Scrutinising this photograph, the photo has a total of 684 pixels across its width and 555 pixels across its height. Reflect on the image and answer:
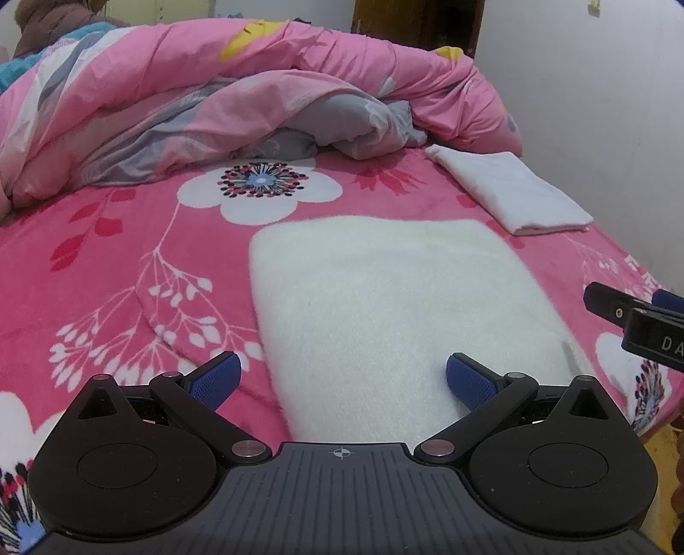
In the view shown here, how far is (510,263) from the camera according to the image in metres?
0.253

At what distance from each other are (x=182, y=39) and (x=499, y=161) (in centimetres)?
67.6

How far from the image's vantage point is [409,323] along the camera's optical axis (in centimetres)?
18.3

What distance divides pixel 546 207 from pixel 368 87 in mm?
422

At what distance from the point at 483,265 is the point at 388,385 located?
147mm

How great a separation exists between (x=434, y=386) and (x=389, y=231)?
0.162m

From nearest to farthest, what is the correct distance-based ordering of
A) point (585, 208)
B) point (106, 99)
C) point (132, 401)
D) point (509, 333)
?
point (132, 401) < point (509, 333) < point (106, 99) < point (585, 208)

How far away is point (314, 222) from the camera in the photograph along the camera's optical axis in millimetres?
292

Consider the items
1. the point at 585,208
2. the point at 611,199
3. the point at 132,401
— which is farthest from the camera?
the point at 585,208

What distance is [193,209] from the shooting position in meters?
0.391

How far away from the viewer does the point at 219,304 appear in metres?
0.263

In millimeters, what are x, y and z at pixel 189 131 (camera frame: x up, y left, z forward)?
(242, 245, 431)

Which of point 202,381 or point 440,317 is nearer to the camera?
point 202,381

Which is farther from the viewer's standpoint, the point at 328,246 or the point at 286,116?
the point at 286,116

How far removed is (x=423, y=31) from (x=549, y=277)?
8.958 ft

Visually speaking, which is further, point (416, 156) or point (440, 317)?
point (416, 156)

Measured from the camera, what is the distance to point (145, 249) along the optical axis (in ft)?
1.040

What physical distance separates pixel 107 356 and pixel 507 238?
1.648 feet

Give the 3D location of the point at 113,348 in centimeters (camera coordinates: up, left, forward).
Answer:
(-5.3, 18.7, 20.9)

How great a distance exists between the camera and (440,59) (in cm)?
63.1

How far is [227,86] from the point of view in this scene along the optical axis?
0.436 m

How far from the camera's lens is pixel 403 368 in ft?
0.520

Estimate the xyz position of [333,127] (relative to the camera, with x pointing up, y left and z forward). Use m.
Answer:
(0.257, 0.016, 0.486)
